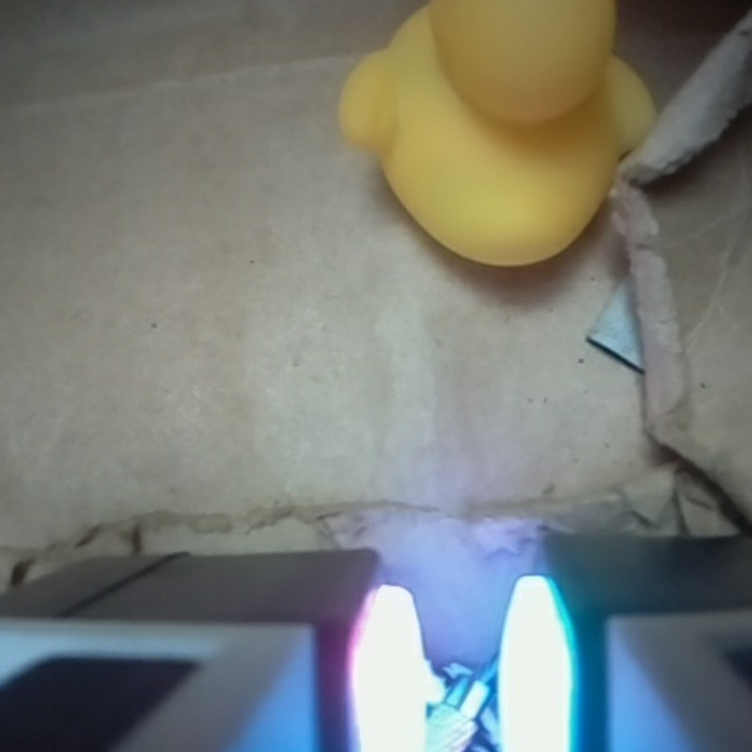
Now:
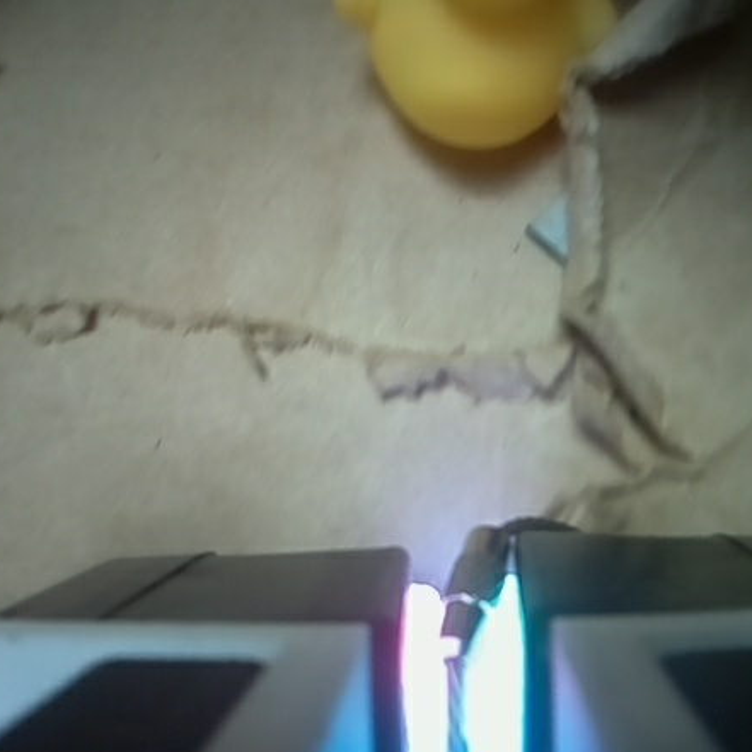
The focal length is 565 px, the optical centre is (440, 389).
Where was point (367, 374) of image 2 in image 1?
[461, 541]
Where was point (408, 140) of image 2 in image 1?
[436, 259]
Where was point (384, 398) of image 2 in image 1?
[485, 562]
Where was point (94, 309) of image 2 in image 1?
[136, 528]
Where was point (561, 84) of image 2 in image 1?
[613, 188]
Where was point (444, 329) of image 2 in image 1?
[528, 469]
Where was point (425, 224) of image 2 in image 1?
[479, 353]
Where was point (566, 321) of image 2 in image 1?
[661, 443]
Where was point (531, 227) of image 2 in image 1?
[591, 334]
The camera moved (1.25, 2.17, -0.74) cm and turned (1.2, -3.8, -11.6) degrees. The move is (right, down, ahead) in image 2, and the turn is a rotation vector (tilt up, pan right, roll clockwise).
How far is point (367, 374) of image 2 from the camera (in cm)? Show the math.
Match in image 1: (461, 541)
Lens distortion: small
Corrected for the turn = (461, 541) rotated by (-1.2, 3.8, 11.6) degrees = (466, 559)
Shift in y = 559 - 374 = 185 px
Pixels from centre = 559 - 389 = 170 px
Depth = (focal length × move down - pixels from centre × move ahead) / shift = (565 × 2.17 - 170 × (-0.74)) / 185 = (1226.05 - (-125.8)) / 185 = 1351.85 / 185 = 7.3 cm
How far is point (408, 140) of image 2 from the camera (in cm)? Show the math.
Match in image 1: (436, 259)
Lens distortion: small
Corrected for the turn = (436, 259) rotated by (-1.2, 3.8, 11.6) degrees = (498, 277)
Shift in y = 277 - 140 = 137 px
Pixels from centre = 277 - 389 = -112 px
Depth = (focal length × move down - pixels from centre × move ahead) / shift = (565 × 2.17 - (-112) × (-0.74)) / 137 = (1226.05 - 82.88) / 137 = 1143.17 / 137 = 8.3 cm
